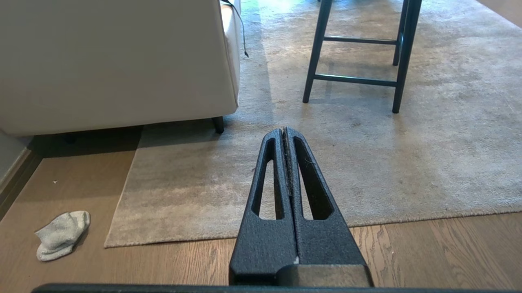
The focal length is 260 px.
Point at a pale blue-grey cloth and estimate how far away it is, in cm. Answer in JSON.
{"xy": [60, 235], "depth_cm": 78.3}
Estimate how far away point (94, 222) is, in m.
0.863
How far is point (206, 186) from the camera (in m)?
0.908
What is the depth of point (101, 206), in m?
0.897
